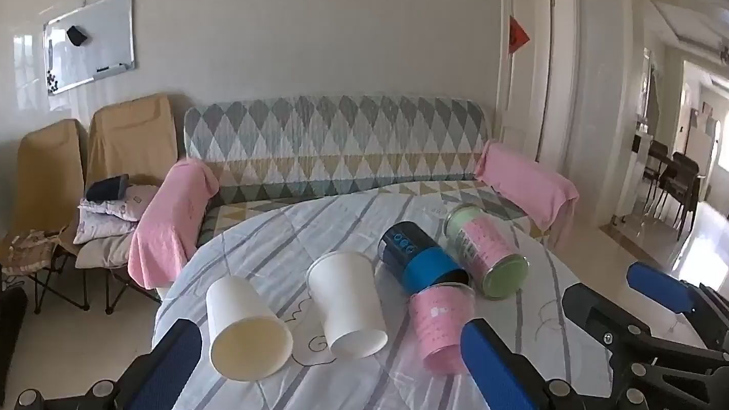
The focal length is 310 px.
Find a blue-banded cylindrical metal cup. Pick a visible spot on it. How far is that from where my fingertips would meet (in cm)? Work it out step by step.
Where the fingertips would meet: pixel (328, 312), depth ≈ 13.1 cm
Blue-banded cylindrical metal cup: pixel (413, 257), depth ≈ 32.9 cm
Ahead = object depth - fingertip depth = 32.9 - 13.1 = 19.8 cm
Right of the fingertips ≈ 9.2 cm
Down from the fingertips ≈ -0.6 cm
Straight-line distance = √(ahead² + right² + down²) = √(19.8² + 9.2² + (-0.6)²) = 21.8 cm
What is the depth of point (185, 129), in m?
1.258
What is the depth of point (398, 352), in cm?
28.0
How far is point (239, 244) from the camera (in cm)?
44.0
